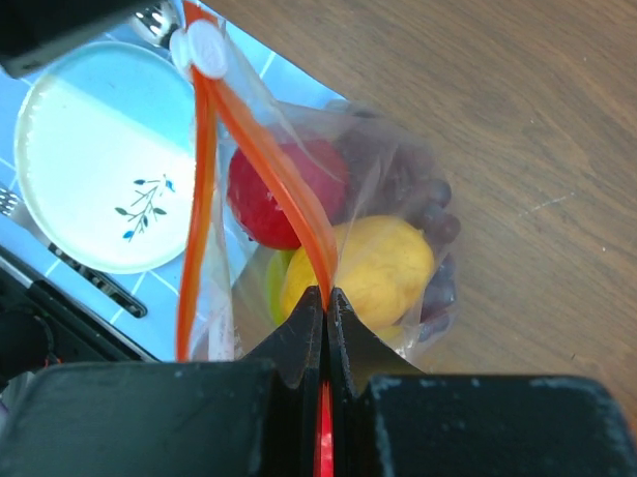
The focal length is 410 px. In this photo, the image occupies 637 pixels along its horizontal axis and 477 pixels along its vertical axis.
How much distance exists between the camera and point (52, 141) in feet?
1.292

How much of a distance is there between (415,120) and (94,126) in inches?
11.54

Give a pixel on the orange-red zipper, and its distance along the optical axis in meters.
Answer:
[301, 212], 0.123 meters

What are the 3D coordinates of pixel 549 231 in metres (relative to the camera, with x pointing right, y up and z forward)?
(0.190, 0.006, 0.328)

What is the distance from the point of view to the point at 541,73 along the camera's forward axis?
314 mm

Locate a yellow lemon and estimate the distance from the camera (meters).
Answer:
(375,264), 0.210 meters

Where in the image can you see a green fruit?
(271, 286)

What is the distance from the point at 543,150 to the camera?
1.054 feet

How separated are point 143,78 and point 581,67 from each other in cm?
36.5

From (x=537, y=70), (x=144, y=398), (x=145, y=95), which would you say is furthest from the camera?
(x=145, y=95)

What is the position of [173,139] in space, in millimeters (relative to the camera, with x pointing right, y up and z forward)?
(-130, 89, 370)

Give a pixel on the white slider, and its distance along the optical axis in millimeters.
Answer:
[204, 43], 116 millimeters

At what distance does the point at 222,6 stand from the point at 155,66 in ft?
0.257

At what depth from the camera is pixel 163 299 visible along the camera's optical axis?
399 mm

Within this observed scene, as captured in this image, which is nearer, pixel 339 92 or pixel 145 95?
pixel 339 92

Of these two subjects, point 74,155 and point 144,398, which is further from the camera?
point 74,155

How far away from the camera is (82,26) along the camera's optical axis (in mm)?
124

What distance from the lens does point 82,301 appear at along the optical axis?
1.354 ft

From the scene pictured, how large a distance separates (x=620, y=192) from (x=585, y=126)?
6.0 cm

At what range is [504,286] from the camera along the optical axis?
0.340 m

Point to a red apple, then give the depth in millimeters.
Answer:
(261, 209), 219 millimeters

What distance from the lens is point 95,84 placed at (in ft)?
1.240
